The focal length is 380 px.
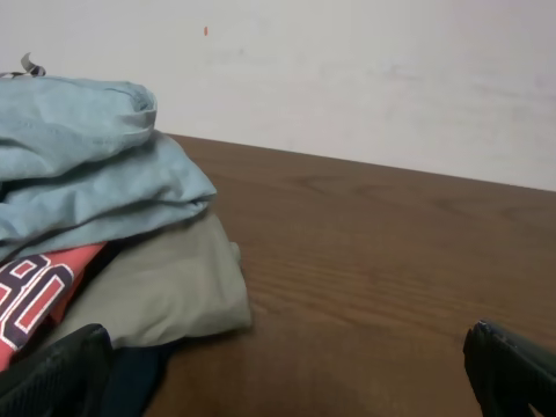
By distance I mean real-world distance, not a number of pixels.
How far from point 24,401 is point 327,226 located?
389 millimetres

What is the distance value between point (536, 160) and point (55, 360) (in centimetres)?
65.9

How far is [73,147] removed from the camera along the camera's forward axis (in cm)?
21.5

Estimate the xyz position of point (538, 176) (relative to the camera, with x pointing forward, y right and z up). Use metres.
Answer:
(0.567, 0.404, 0.050)

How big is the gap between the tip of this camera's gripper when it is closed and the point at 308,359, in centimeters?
20.7

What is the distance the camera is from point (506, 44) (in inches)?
19.32

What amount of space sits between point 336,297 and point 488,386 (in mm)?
262

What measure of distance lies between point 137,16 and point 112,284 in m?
0.471

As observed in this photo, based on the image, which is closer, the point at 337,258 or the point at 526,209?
the point at 337,258

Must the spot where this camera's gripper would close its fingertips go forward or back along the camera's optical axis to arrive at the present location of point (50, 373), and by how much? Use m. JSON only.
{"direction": "back", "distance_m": 0.023}

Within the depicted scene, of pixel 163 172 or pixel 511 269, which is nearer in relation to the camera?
pixel 163 172

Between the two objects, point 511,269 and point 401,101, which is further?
point 401,101

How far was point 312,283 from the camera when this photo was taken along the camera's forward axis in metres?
0.356

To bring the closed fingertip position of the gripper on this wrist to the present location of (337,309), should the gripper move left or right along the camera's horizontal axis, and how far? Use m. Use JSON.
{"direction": "right", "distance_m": 0.051}

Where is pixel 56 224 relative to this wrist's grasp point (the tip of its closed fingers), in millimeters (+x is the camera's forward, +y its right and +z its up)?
(112, -123, 25)

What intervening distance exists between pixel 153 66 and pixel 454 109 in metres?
0.460

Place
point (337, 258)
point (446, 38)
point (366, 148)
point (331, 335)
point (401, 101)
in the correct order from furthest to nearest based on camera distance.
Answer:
point (366, 148), point (401, 101), point (446, 38), point (337, 258), point (331, 335)

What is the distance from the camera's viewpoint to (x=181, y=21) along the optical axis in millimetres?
549

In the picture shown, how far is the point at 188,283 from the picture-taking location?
9.78 inches

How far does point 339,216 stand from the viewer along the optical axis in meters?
0.461

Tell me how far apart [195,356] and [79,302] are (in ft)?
0.312

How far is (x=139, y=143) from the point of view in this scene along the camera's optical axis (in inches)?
10.11

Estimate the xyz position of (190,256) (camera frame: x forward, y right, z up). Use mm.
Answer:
(263, -60, -33)

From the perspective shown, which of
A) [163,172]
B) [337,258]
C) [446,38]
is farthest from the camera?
[446,38]

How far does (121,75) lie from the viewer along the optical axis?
605mm

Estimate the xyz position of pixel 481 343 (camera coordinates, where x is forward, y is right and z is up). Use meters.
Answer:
(0.087, 0.048, -0.032)

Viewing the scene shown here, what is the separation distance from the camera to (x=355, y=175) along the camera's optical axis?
22.20 inches
